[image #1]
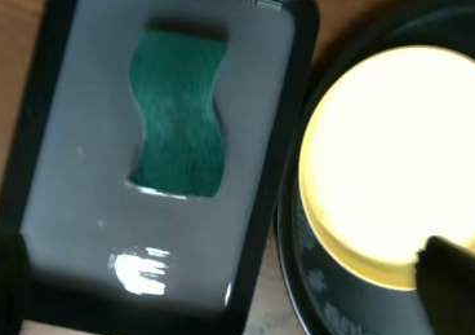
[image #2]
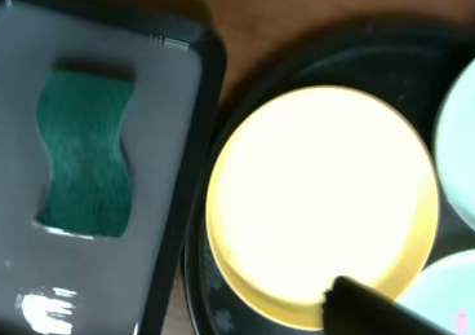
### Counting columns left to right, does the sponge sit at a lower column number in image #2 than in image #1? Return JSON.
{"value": "yes"}

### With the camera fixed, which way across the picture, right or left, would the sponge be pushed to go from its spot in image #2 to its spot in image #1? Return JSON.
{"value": "right"}

